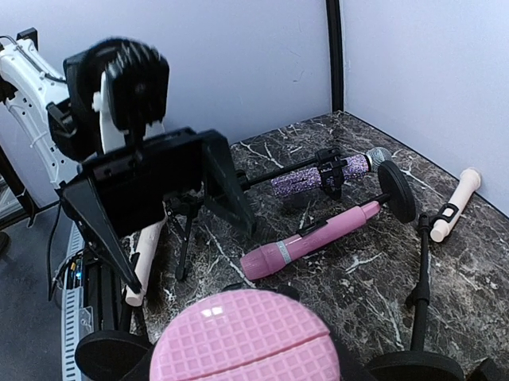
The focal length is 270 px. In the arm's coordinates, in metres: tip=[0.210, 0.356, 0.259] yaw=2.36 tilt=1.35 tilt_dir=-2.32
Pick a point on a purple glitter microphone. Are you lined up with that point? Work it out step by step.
Purple glitter microphone: pixel (318, 177)
Going straight down, the gripper lands at: (248, 329)
Gap right in the image ≈ 0.100 m
Gap up in the image ≈ 0.343 m
Image right, in the arm's axes = (cos(yaw), sin(yaw)) = (cos(2.36), sin(2.36)) = (-0.710, 0.704)
Image up, in the arm's axes = (-sin(yaw), cos(yaw)) = (-0.704, -0.710)
Move = gap right · image right + gap up · image up = 0.100 · (-0.710, 0.704) + 0.343 · (-0.704, -0.710) = (-0.312, -0.173) m
Target = tip + move = (0.210, 0.356) + (-0.312, -0.173) = (-0.102, 0.183) m
Length of the move = √((-0.312)² + (-0.173)²) = 0.357 m
Lined up (within 0.02 m)? 0.357 ≥ 0.02, so no
